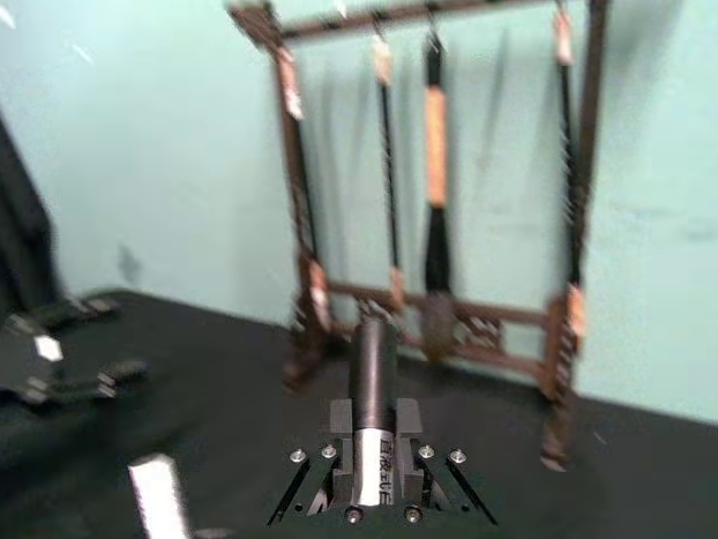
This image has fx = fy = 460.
What's the extra depth of point column 194, row 245 beyond point column 455, row 369 in mm?
Approximately 175 millimetres.
Estimate the distance from the camera to point column 559, row 142. Measure in mm.
Approximately 354 millimetres.
distance from camera to the black marker in mm?
Approximately 164 millimetres.
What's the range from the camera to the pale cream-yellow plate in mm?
No pale cream-yellow plate in view.
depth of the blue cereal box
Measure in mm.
Not in the image.
